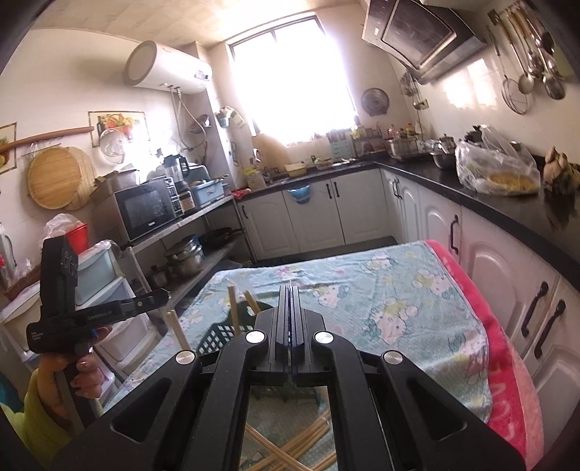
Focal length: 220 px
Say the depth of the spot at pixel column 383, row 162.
The depth is 145 cm.
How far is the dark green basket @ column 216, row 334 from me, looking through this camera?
Maybe 34 cm.
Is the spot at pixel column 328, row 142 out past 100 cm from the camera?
Yes
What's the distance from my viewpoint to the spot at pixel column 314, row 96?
Approximately 202 cm.
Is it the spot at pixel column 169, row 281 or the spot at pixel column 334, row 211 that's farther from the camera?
The spot at pixel column 334, row 211 lies farther out.
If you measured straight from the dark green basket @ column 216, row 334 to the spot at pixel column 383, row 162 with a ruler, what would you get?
I'd say 155 cm.
